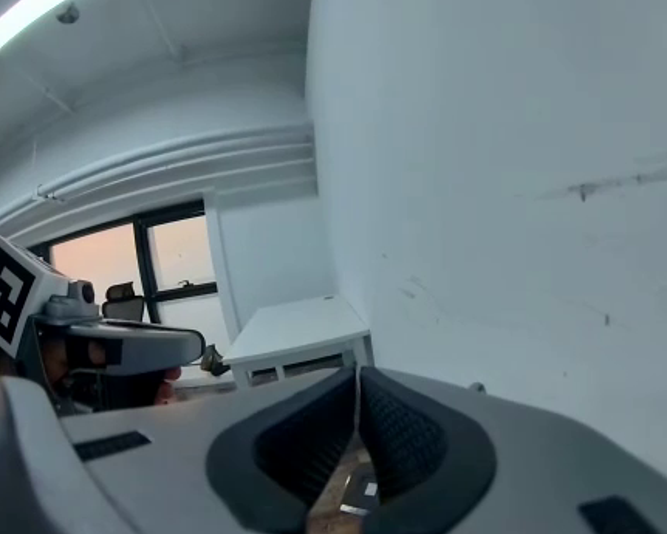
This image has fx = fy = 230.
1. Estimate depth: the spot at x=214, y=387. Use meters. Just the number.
2.11
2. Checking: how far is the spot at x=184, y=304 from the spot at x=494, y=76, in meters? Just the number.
2.87
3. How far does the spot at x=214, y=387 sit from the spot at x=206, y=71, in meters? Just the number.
3.16
